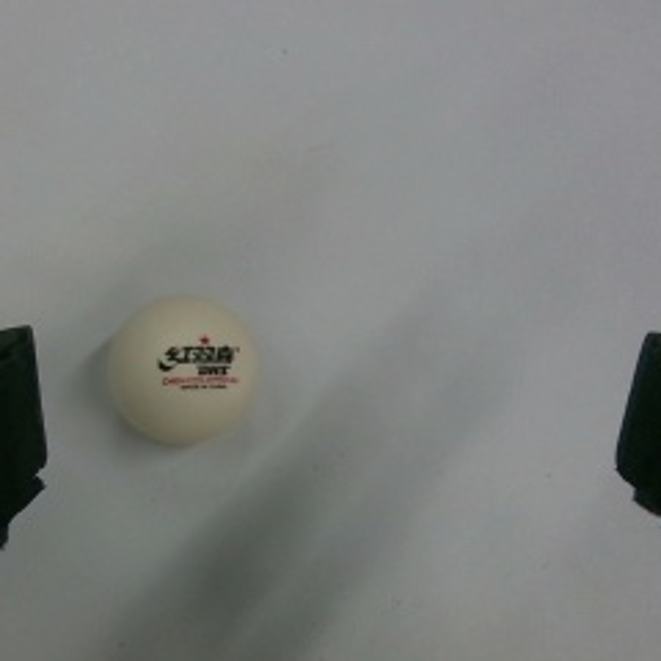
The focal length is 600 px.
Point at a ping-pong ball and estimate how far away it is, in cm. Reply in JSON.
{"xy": [183, 364], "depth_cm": 14.2}
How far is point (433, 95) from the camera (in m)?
0.23
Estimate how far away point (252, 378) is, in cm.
15.2
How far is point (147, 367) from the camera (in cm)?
14.3
